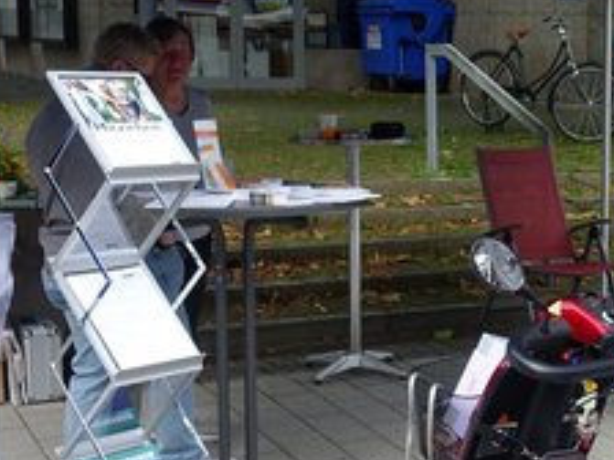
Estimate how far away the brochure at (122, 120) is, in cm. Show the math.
Edges: (46, 73), (198, 177)
Physical size ≈ 41.8 cm
Size in the image = √((198 - 46)² + (177 - 73)²) = 184 px
Focal length ≈ 1200 px
Depth = focal length × physical size / size in the image = 1200 × 41.8 / 184 = 272.6 cm
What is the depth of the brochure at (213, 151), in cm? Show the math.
Edges: (204, 118), (222, 191)
Physical size ≈ 26.5 cm
Size in the image = √((222 - 204)² + (191 - 118)²) = 75 px
Depth = focal length × physical size / size in the image = 1200 × 26.5 / 75 = 424.0 cm
